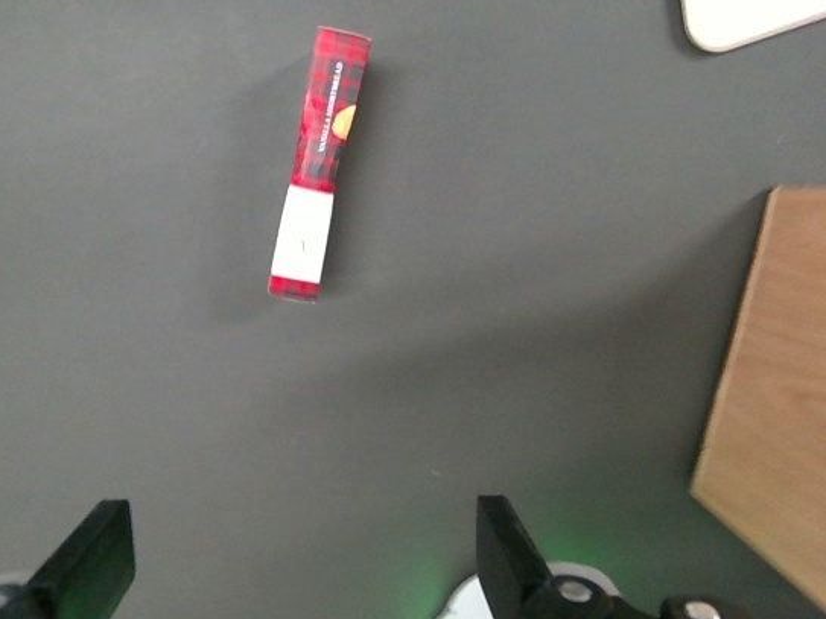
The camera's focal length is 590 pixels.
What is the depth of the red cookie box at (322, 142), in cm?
45.7
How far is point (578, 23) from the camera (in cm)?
54.2
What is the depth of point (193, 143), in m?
0.550
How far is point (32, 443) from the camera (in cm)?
61.9
